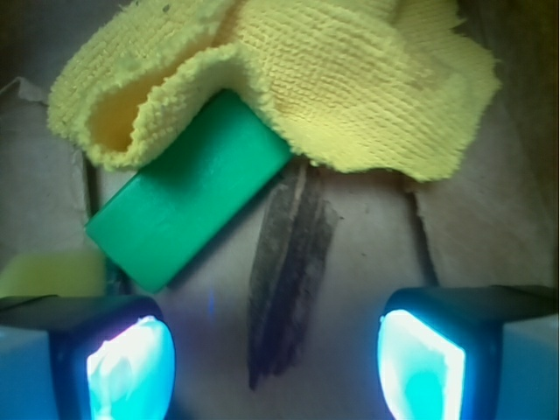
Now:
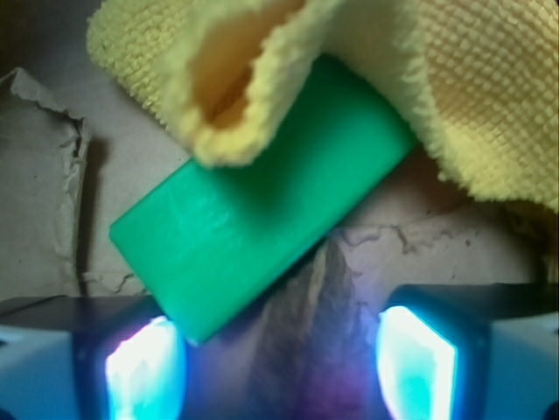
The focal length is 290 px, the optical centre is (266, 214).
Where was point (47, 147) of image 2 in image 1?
[49, 133]
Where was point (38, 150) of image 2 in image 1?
[41, 136]
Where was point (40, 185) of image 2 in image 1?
[51, 163]
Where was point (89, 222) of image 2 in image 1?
[96, 185]
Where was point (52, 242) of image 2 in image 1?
[72, 203]
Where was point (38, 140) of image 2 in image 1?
[40, 128]
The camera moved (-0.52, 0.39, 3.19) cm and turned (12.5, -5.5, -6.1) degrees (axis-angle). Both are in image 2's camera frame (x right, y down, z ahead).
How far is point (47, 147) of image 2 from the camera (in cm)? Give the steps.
Same point in image 1: (49, 133)
Lens distortion: too large to triangulate
Depth by eye ≈ 6.9 cm
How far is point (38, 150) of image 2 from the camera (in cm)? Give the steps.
Same point in image 1: (41, 136)
Lens distortion: too large to triangulate
Depth by eye ≈ 6.9 cm
